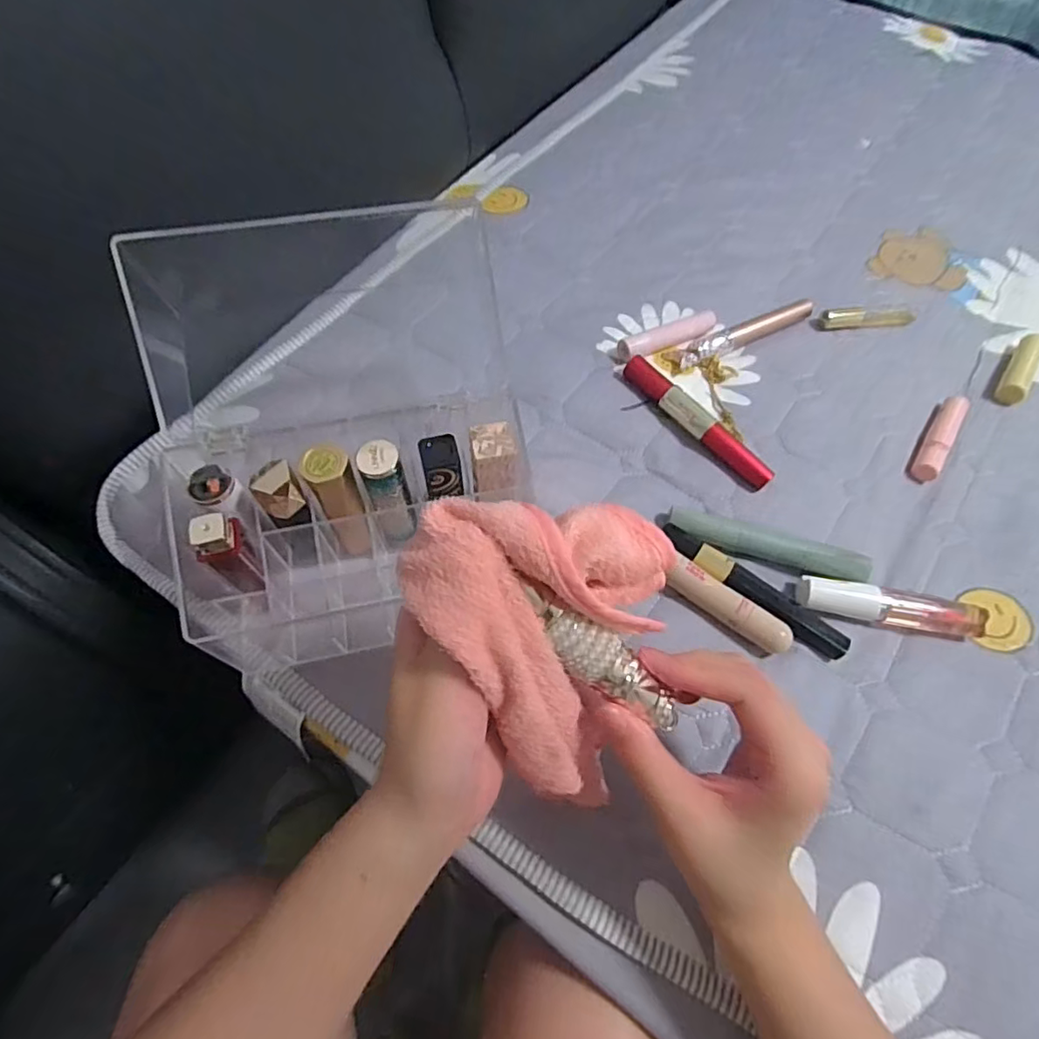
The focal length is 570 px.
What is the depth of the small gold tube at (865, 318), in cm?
46.1
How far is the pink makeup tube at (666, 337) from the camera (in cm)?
44.1
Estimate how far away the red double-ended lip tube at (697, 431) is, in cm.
40.8
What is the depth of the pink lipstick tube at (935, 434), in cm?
41.9
